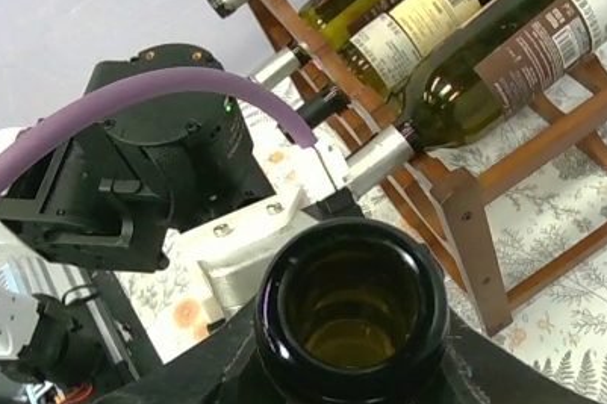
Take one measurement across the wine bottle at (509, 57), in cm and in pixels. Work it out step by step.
Actual size ≈ 6.7 cm
Edge pixels: (476, 17), (538, 92)
Apparent size = sqrt((538 - 476)^2 + (92 - 17)^2) = 97 px
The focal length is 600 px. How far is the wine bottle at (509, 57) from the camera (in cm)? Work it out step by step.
Distance = focal length * actual size / apparent size = 600 * 6.7 / 97 = 41.4 cm
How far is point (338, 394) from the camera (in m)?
0.10
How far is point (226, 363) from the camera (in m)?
0.09
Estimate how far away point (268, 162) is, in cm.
82.2
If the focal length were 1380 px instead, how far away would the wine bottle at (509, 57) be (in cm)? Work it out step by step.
Distance = focal length * actual size / apparent size = 1380 * 6.7 / 97 = 95.3 cm
